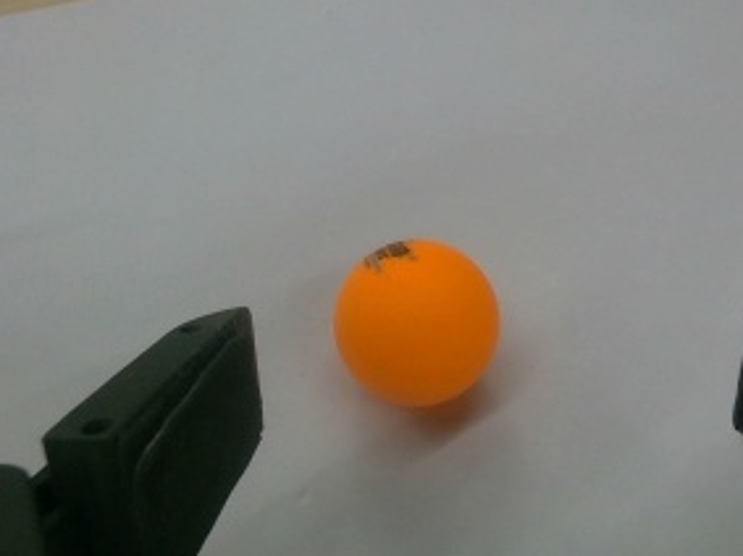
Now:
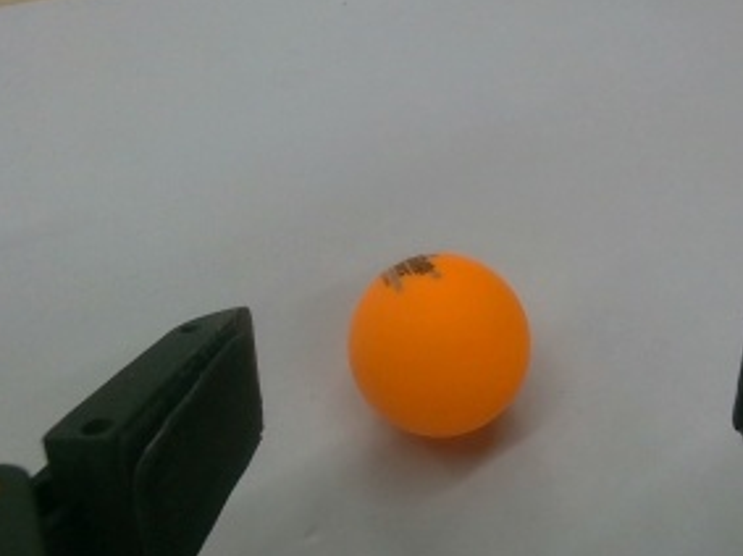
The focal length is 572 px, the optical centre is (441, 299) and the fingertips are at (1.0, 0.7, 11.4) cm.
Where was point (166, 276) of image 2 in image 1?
[165, 266]
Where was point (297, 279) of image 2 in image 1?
[288, 267]
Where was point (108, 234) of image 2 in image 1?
[109, 229]
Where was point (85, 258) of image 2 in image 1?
[87, 251]
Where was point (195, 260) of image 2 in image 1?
[193, 251]
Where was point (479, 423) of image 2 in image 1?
[454, 393]
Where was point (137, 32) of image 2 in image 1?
[133, 38]
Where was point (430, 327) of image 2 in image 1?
[407, 305]
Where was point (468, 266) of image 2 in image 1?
[442, 250]
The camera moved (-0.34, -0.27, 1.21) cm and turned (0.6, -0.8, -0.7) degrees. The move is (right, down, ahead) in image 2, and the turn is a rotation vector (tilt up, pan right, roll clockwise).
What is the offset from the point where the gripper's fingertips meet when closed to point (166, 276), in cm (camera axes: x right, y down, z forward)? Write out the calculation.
Same point in image 1: (165, 266)
Lens distortion: small
Corrected for the turn = (165, 266) rotated by (-0.6, 0.8, 0.7) degrees = (175, 269)
Parallax in x = 175 - 166 = 9 px, too small to triangulate
Estimated depth ≈ 15.5 cm
Right of the camera = (x - centre x) · depth / focal length = (166 - 441) · 15.5 / 572 = -7.5 cm
Down from the camera = (y - centre y) · depth / focal length = (276 - 299) · 15.5 / 572 = -0.6 cm
Offset = (right, down, depth) - fingertips = (-7.5, -0.6, 15.5) - (1.0, 0.7, 11.4) = (-8.5, -1.3, 4.1) cm
Would the fingertips close on that exact spot? no
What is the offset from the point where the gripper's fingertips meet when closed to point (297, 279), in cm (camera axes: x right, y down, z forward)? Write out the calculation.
Same point in image 1: (288, 267)
Lens distortion: small
Corrected for the turn = (288, 267) rotated by (-0.6, 0.8, 0.7) degrees = (297, 271)
Parallax in y = 271 - 279 = -8 px, too small to triangulate
Estimated depth ≈ 15.8 cm
Right of the camera = (x - centre x) · depth / focal length = (297 - 441) · 15.8 / 572 = -4.0 cm
Down from the camera = (y - centre y) · depth / focal length = (279 - 299) · 15.8 / 572 = -0.6 cm
Offset = (right, down, depth) - fingertips = (-4.0, -0.6, 15.8) - (1.0, 0.7, 11.4) = (-5.0, -1.3, 4.4) cm
Would the fingertips close on that exact spot? no
